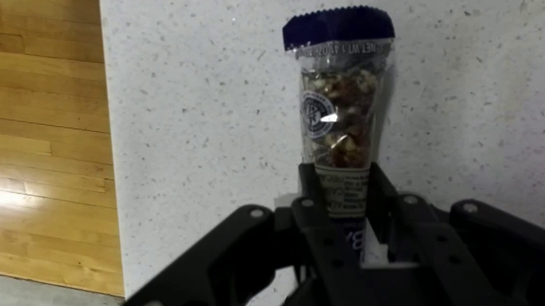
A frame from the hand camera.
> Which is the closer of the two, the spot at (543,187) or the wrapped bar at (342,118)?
the wrapped bar at (342,118)
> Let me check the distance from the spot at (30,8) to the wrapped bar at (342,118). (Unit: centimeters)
approx. 131.5 cm
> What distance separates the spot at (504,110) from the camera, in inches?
approx. 7.0 in
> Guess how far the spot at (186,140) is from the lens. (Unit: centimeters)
approx. 21.0 cm
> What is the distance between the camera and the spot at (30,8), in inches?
approx. 43.5 in
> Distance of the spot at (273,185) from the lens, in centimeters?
approx. 21.2 cm
